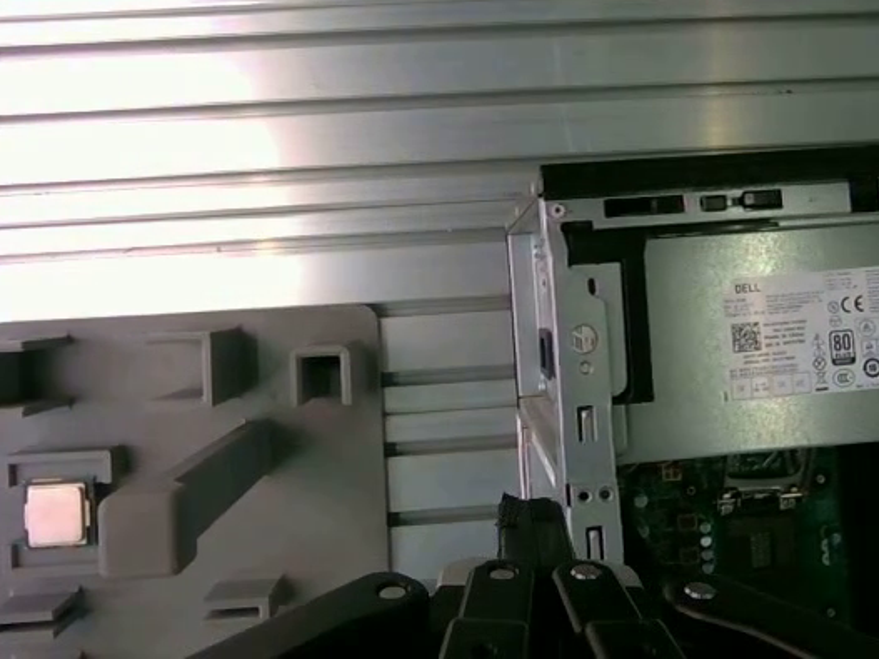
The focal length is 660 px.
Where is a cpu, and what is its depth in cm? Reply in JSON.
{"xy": [57, 514], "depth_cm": 34.7}
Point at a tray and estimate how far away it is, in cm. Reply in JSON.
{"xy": [294, 528], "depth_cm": 36.6}
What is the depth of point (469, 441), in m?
0.379
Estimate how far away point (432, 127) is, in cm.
38.4
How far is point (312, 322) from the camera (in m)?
0.372
